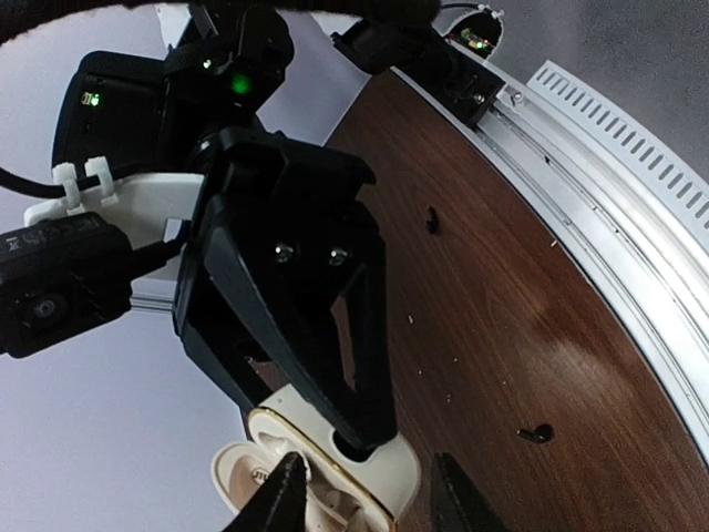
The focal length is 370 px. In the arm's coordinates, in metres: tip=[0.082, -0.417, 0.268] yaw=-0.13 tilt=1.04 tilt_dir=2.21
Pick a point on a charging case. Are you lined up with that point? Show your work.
Charging case: at (352, 495)
Where the gripper would land if it went straight down: (368, 470)
Offset right in the picture ≈ 0.001 m
Offset up in the picture ≈ -0.006 m
Picture right, in the arm's axes = (cos(yaw), sin(yaw)) = (cos(-0.13), sin(-0.13)) = (0.992, -0.130)
Picture up, in the arm's axes = (-sin(yaw), cos(yaw)) = (0.130, 0.992)
Move = offset right × picture right + offset up × picture up = 0.001 × (0.992, -0.130) + (-0.006) × (0.130, 0.992) = (0.000, -0.006) m
Goal = tip + move = (0.082, -0.417) + (0.000, -0.006) = (0.082, -0.423) m
Distance to move = √(0.000² + (-0.006)²) = 0.006 m
Lined up (within 0.02 m)? 0.006 < 0.02, so yes
